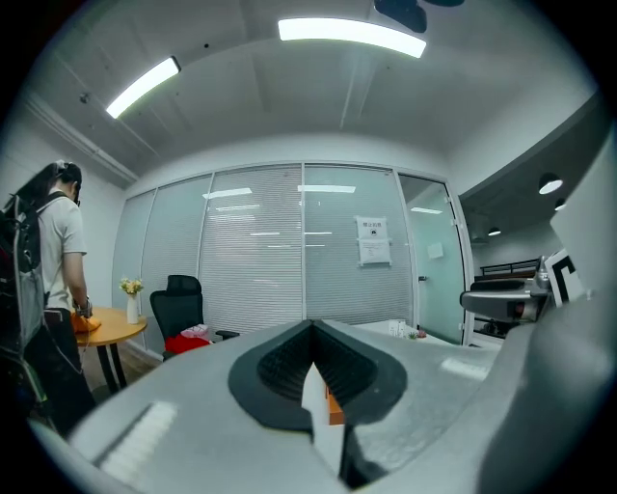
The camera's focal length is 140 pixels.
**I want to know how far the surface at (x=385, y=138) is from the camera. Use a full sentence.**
Seen from the camera, the surface at (x=385, y=138) lies at a depth of 1.56 m.

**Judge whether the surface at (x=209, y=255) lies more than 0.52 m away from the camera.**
yes

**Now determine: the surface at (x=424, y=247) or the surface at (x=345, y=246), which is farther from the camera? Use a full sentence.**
When the surface at (x=424, y=247) and the surface at (x=345, y=246) are compared by camera distance, the farther is the surface at (x=424, y=247).

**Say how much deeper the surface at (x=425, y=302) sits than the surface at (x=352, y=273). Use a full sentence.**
The extra depth of the surface at (x=425, y=302) over the surface at (x=352, y=273) is 0.69 m.

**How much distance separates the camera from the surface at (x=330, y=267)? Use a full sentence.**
The distance from the camera to the surface at (x=330, y=267) comes out to 1.28 m.

